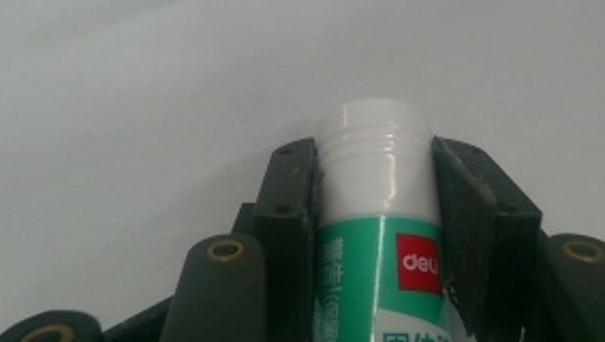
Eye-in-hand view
What's the range from the camera to the surface at [437, 221], in m? Tell me briefly.
Answer:
Approximately 0.082m.
i need the depth for the surface at [274, 88]
Give it in m. Answer in a sentence.
Answer:
The depth is 0.127m.
How long would a straight line from the surface at [274, 88] to the surface at [437, 221] be, in m? Tell me briefly.
Answer:
Estimated: 0.063m.
What distance separates the surface at [349, 253] from the camera, in m? Answer in a sentence.
Answer:
It's roughly 0.080m from the lens.
